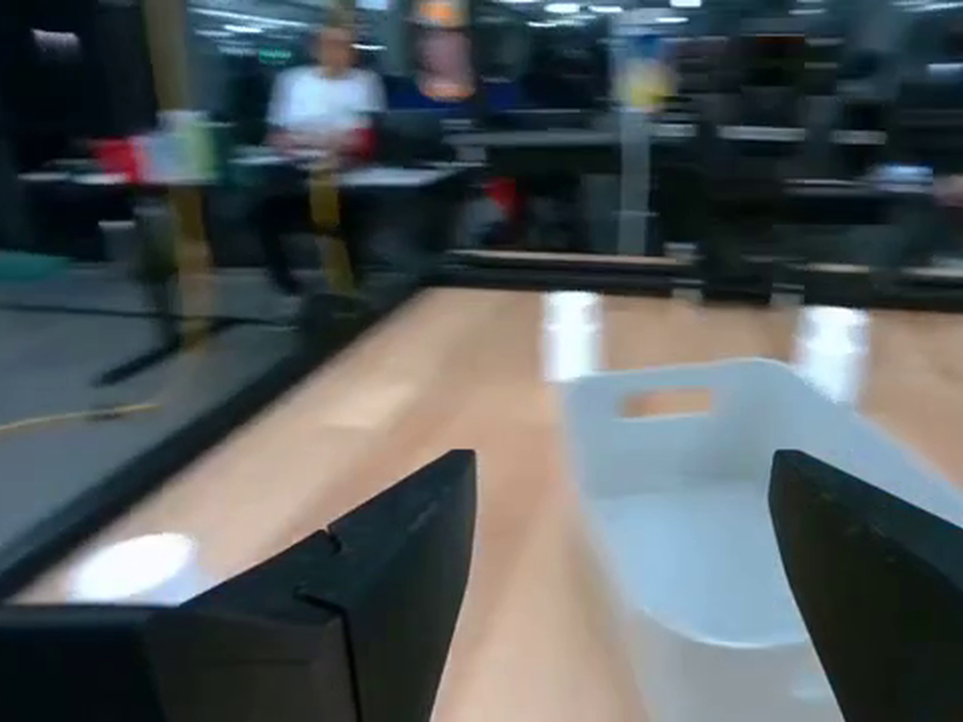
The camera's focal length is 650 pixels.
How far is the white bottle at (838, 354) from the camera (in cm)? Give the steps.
True span ~ 4.9 cm
Edge pixels: (797, 349), (864, 358)
Apparent span = sqrt((864 - 797)**2 + (358 - 349)**2) = 68 px
Depth = focal length * true span / apparent span = 650 * 4.9 / 68 = 46.8 cm
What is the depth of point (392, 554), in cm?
7.0
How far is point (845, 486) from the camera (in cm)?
8.9
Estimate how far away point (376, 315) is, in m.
0.672
